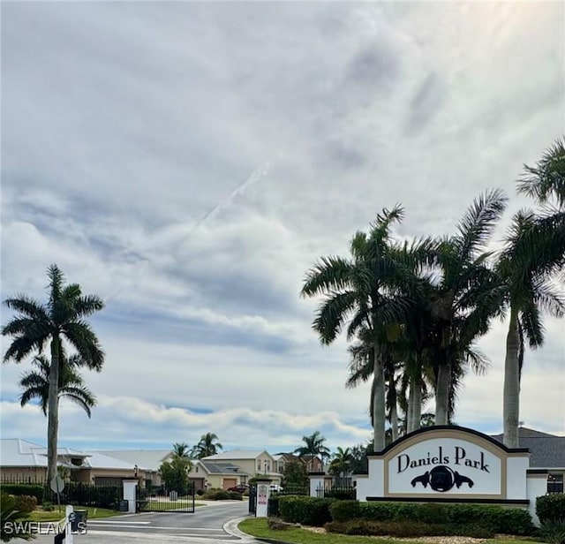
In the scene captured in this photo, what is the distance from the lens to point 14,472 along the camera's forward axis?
50000 millimetres

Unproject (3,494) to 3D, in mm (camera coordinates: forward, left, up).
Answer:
(14094, 5550, -4427)

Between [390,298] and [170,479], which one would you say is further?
[170,479]

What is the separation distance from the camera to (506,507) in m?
23.7

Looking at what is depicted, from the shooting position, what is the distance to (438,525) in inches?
914

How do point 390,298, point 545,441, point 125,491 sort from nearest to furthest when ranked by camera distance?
1. point 390,298
2. point 125,491
3. point 545,441

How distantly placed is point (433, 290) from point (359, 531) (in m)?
11.2

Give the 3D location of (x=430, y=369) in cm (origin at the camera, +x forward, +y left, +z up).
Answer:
(3309, -690, -455)

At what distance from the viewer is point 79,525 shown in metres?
23.2

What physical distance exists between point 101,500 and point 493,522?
932 inches

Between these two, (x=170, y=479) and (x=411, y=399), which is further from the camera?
(x=170, y=479)

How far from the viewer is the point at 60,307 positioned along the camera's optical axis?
134 ft

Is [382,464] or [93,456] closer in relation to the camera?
[382,464]

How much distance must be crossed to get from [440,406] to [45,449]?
3725 centimetres

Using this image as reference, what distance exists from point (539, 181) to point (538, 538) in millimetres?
11239

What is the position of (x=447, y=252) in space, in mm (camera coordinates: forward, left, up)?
(30125, -6990, 843)

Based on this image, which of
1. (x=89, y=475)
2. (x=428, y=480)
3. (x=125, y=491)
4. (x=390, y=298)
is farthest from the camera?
(x=89, y=475)

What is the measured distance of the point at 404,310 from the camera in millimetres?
29656

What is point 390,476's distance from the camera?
26.1 meters

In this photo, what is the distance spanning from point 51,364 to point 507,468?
2655 centimetres

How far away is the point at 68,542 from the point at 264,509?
18460 mm

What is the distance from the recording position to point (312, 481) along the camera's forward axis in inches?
1227

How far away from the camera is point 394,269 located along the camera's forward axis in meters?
30.0
